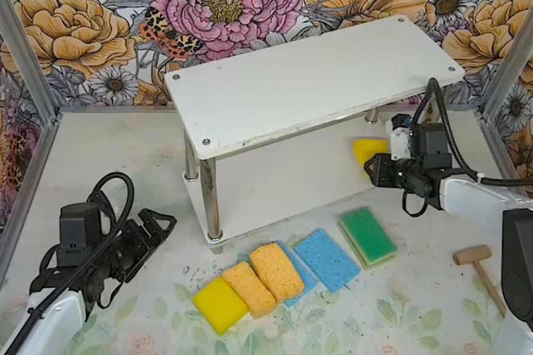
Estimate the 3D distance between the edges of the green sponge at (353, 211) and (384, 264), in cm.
12.4
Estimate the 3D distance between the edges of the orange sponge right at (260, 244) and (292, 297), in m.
0.118
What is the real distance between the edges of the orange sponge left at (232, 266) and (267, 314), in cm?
11.5
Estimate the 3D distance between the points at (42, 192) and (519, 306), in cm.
97.2
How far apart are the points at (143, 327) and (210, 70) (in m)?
0.497
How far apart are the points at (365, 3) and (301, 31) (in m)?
0.160
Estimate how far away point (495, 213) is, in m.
0.600
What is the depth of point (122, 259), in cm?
74.3
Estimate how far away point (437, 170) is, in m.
0.755
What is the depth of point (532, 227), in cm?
52.4
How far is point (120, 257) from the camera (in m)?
0.740
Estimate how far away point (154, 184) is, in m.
1.093
